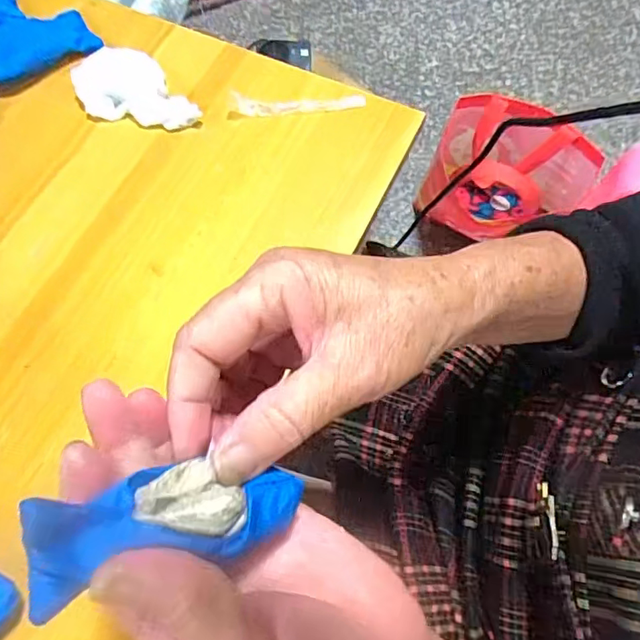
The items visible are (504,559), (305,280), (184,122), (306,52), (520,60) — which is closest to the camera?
(305,280)

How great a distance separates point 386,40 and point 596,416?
1059 mm

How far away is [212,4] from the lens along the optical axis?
46.74 inches

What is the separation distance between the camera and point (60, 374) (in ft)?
1.032

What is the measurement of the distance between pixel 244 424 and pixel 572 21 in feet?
4.184

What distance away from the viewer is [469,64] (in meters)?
1.084

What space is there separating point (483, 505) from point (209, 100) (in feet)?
1.107

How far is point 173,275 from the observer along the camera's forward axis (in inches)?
13.33

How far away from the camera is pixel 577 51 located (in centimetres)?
108.8

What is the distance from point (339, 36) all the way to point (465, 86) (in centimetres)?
29.0

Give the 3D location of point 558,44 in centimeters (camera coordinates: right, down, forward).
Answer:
(49.3, -56.9, 109.4)

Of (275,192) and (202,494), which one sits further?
(275,192)

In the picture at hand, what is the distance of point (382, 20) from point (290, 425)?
1186 mm

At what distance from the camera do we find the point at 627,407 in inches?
10.46

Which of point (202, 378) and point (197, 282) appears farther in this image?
point (197, 282)

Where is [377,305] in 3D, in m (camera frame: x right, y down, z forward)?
(0.020, -0.005, 0.189)

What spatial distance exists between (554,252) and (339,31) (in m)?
1.078

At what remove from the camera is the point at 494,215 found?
876mm

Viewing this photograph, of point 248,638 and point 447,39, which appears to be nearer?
point 248,638

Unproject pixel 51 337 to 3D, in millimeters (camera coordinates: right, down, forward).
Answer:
(-164, 11, 323)

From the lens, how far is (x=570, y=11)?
3.710ft

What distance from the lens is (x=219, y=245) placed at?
13.73 inches

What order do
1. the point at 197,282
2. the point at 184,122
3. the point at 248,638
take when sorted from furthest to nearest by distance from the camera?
the point at 184,122, the point at 197,282, the point at 248,638
